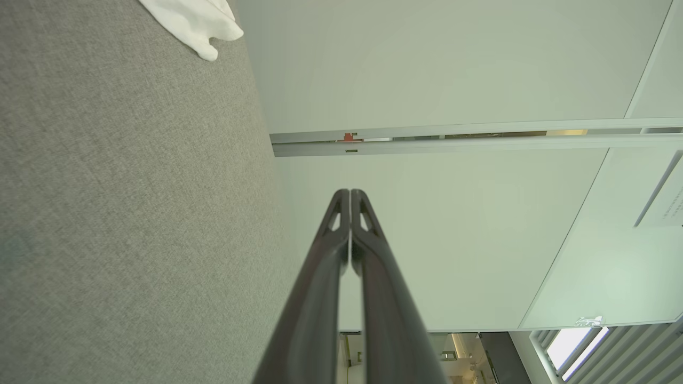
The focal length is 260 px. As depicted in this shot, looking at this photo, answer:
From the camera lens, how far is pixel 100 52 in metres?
0.139

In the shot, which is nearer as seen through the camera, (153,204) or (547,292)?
(153,204)

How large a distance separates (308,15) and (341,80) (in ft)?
0.520

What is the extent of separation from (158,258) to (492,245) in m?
1.014

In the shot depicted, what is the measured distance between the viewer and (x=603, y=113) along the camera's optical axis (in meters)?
0.666

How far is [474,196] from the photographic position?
0.815 metres

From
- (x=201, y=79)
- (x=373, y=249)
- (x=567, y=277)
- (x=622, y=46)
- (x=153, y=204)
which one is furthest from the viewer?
(x=567, y=277)

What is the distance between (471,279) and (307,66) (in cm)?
97.2

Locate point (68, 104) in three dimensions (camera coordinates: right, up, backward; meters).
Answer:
(-0.137, 0.040, -0.124)

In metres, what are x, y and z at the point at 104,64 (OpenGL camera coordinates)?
(-0.135, 0.068, -0.141)

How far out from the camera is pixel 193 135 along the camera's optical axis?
0.707ft

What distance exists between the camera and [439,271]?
0.996m

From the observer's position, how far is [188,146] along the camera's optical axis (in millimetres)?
209

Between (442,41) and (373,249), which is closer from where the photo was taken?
(373,249)

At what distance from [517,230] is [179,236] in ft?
3.321

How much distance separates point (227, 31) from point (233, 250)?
0.724 ft

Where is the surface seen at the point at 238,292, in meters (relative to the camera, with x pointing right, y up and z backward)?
(-0.112, -0.119, -0.282)

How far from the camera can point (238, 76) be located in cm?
29.5

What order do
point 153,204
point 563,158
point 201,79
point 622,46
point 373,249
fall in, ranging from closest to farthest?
point 373,249 → point 153,204 → point 201,79 → point 622,46 → point 563,158

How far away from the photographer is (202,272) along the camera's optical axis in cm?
22.4

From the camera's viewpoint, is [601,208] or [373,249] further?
[601,208]

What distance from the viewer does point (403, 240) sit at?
0.922m

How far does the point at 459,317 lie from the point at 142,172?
4.326 feet
